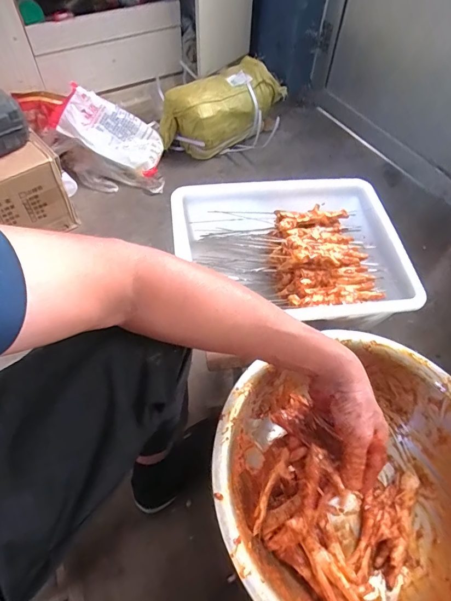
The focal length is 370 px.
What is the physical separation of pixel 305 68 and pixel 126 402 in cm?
146.3

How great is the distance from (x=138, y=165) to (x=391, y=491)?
106.7 cm

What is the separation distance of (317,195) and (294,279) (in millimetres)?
184

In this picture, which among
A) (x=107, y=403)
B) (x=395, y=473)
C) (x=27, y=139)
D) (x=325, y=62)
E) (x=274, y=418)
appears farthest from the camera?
(x=325, y=62)

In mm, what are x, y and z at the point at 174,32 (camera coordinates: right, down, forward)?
(-157, -828, 1158)

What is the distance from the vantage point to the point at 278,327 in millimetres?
340

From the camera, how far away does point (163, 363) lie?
34.8 centimetres

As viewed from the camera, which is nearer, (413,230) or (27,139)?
(27,139)

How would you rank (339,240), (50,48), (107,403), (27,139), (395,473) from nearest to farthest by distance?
(107,403), (395,473), (339,240), (27,139), (50,48)

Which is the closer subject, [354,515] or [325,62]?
[354,515]

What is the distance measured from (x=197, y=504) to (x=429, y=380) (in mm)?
470

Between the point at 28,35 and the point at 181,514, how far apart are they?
118.9cm

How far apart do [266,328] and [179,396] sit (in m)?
0.173

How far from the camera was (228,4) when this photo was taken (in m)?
1.245

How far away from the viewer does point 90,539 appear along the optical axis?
66.4 centimetres

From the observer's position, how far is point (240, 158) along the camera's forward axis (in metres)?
1.283

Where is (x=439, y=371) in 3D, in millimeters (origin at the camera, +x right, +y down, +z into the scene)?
(259, 87, 454)

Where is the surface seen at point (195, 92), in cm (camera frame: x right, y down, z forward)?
(-9.5, -65.4, 117.7)

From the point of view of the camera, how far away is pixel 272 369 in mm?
443

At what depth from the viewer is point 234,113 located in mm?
1175

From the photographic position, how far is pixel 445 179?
113.5 centimetres

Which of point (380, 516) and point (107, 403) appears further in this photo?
point (380, 516)

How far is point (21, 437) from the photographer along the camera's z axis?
1.088 ft
